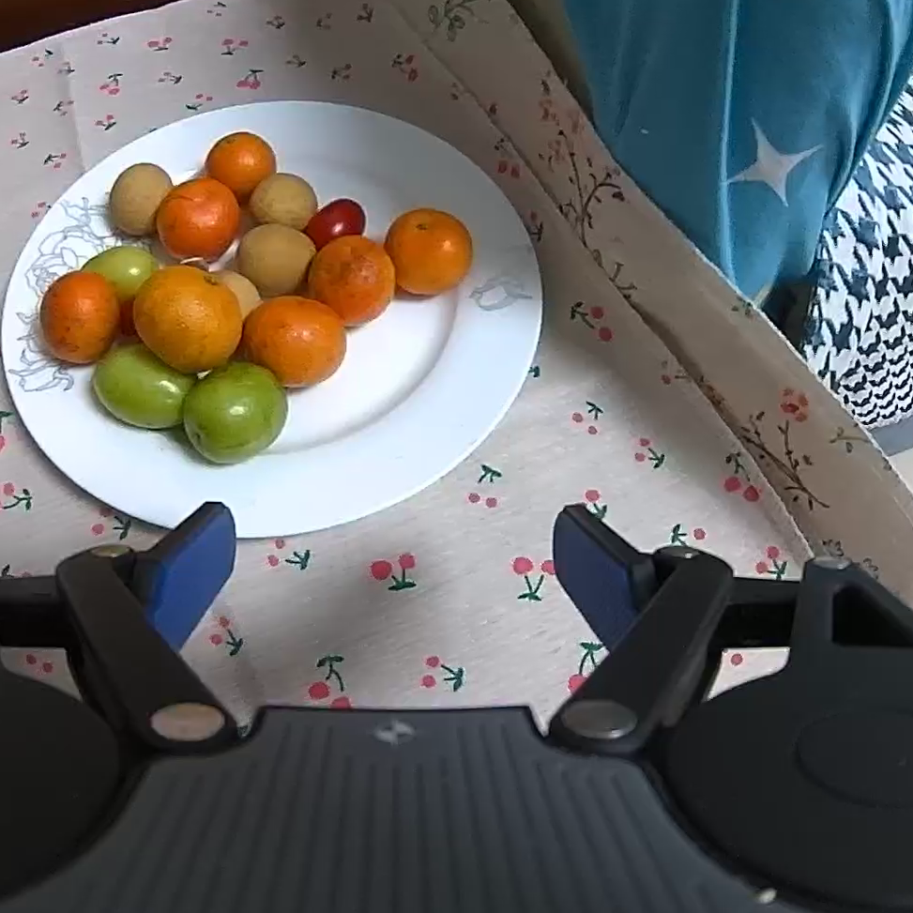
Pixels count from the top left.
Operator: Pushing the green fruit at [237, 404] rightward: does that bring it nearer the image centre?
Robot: Yes
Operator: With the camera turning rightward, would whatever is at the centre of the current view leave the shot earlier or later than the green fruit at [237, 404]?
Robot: Later
